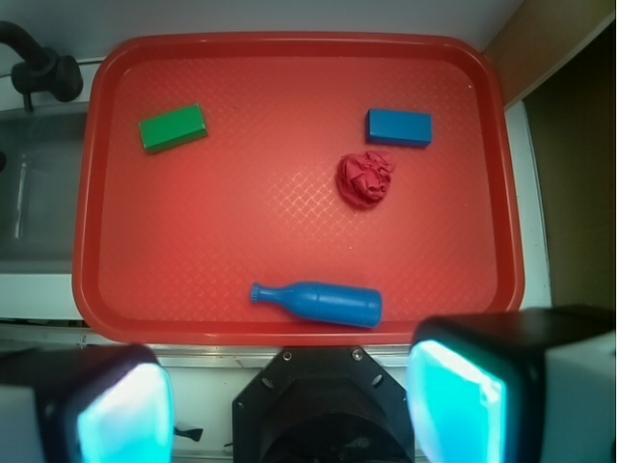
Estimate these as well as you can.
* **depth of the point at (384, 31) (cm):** 30.4
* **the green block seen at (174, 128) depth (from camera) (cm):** 29.7
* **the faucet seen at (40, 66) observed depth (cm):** 27.1
